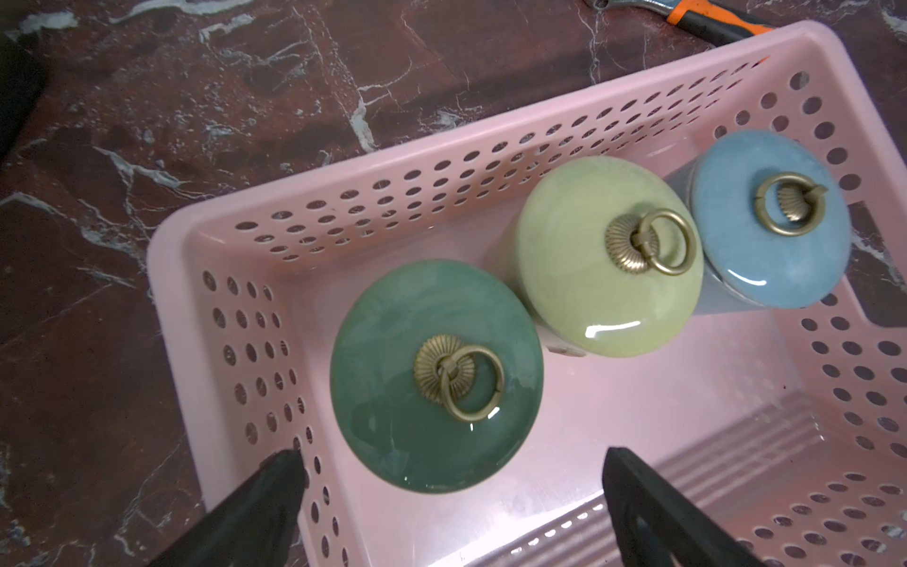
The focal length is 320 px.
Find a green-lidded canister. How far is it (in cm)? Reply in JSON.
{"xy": [436, 359], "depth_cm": 10.6}
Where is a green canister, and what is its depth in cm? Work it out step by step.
Location: (596, 254)
Endpoints: (542, 179), (665, 343)
Size in the image = sqrt((665 - 542)**2 + (343 - 179)**2) = 205 px
Physical size ~ 7.8 cm
Distance = focal length * physical size / size in the image = 320 * 7.8 / 205 = 12.2 cm
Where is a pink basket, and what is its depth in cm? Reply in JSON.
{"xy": [729, 408], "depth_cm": 21.8}
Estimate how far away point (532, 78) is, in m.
0.24
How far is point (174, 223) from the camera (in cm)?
11.8
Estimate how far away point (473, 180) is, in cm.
17.4
